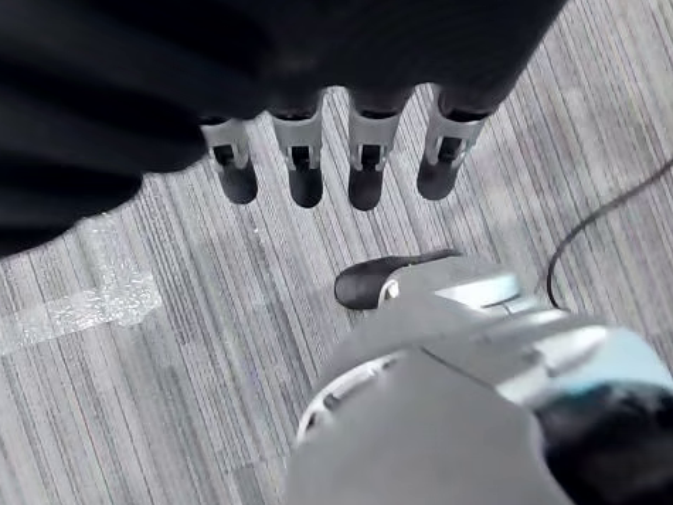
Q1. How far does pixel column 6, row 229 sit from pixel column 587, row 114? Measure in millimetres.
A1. roughly 708 mm

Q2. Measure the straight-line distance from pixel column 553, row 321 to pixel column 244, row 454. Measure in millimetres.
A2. roughly 652 mm

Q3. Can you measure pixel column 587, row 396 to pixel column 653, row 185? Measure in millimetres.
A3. roughly 656 mm

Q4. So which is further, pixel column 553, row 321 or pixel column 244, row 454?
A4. pixel column 244, row 454

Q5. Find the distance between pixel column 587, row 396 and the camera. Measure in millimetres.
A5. roughly 112 mm

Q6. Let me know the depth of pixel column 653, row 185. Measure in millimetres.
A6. roughly 637 mm

